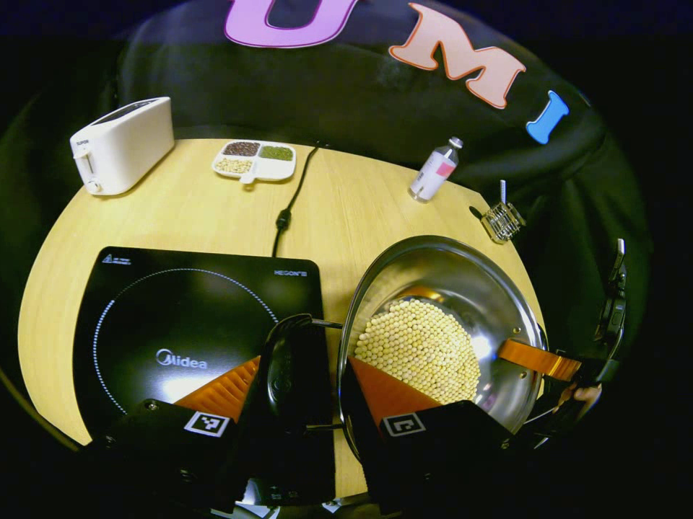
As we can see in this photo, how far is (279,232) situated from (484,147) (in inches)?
27.63

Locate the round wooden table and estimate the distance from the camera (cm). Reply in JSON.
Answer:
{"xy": [365, 209], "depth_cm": 43.5}

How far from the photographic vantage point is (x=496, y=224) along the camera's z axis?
0.563 meters

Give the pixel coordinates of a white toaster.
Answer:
(123, 144)

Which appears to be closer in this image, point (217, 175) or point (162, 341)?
point (162, 341)

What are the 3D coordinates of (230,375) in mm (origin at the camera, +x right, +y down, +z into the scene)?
(-61, 73, 100)

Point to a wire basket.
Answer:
(502,220)

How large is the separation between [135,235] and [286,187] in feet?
0.912

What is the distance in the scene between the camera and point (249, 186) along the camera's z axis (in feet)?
1.196

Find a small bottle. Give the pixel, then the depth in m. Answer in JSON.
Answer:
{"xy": [437, 172], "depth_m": 0.453}

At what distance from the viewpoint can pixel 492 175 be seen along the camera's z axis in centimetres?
68.0

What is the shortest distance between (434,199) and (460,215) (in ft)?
0.302

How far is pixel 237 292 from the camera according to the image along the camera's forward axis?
0.203m

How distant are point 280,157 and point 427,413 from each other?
0.505 metres

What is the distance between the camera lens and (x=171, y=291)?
0.170m

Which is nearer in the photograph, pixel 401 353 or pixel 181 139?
pixel 401 353

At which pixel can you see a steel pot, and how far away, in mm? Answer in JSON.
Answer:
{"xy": [459, 288], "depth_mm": 236}

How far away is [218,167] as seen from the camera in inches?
13.65

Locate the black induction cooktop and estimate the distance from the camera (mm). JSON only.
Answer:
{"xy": [170, 324], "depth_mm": 154}

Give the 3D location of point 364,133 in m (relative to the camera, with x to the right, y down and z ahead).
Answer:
(0.061, -0.375, 0.527)

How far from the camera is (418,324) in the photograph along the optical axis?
214 mm

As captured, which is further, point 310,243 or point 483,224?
point 483,224

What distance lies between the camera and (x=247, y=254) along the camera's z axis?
28.3cm
